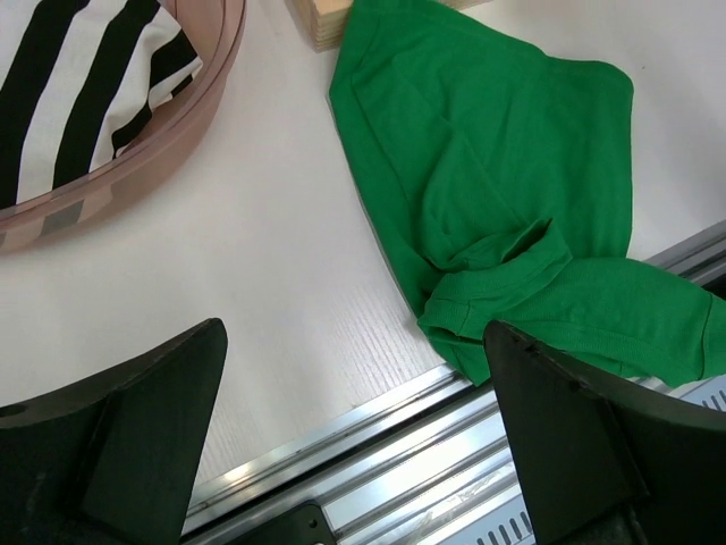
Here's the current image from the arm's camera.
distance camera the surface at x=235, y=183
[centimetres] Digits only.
38.9
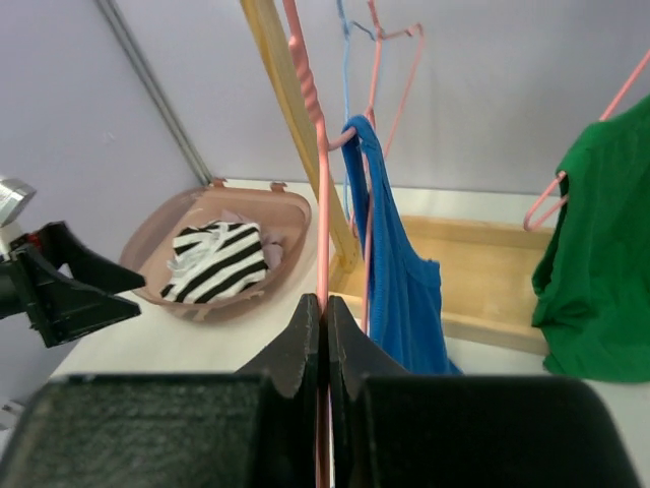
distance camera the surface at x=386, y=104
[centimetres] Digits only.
82.5
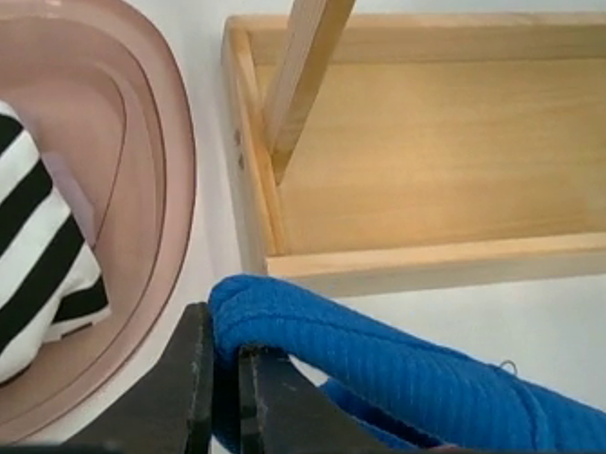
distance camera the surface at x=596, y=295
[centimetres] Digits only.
59.0
